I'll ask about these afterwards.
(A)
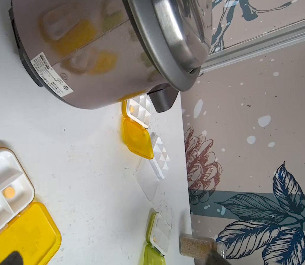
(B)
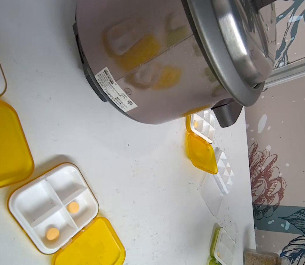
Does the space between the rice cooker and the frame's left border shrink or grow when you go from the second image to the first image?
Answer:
shrink
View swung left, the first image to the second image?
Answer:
yes
